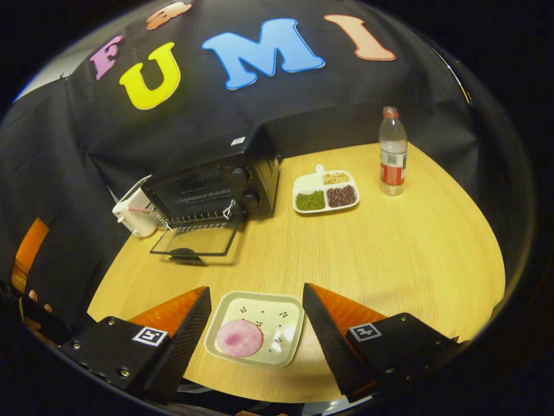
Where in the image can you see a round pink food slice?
[240,338]

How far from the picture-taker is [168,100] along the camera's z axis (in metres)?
0.466

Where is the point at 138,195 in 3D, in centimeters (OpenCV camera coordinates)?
(-45.7, -5.3, 48.7)

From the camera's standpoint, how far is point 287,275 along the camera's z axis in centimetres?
30.5

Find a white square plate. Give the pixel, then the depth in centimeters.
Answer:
[281, 323], 23.2 centimeters

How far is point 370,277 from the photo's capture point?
9.86 inches

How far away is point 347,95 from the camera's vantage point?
0.448 meters

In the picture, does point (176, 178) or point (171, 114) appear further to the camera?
point (171, 114)

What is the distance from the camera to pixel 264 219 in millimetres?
448

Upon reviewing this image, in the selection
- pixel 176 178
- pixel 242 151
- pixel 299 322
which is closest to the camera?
pixel 299 322

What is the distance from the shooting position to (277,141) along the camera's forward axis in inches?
23.24

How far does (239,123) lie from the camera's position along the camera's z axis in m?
0.547

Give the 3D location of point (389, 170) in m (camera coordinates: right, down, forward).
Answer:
(0.247, -0.092, 0.339)

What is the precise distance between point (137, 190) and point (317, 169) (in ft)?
1.947

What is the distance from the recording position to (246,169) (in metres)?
0.350

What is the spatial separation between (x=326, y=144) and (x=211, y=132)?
15.76 inches

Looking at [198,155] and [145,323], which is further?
[198,155]

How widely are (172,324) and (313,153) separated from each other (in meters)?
0.656

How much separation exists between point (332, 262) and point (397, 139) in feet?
0.971
